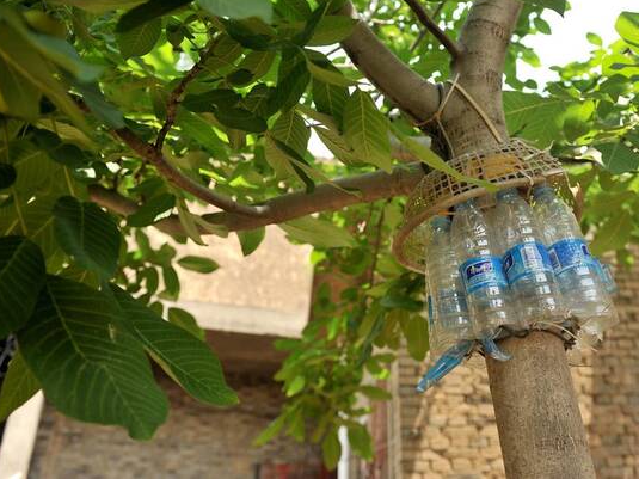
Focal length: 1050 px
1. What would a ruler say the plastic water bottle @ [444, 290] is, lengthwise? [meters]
0.19 m
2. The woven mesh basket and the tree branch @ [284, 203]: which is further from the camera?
the tree branch
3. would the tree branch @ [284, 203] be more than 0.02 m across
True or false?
true
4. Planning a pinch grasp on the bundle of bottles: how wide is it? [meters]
0.24 m
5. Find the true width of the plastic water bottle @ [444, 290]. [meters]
0.05 m
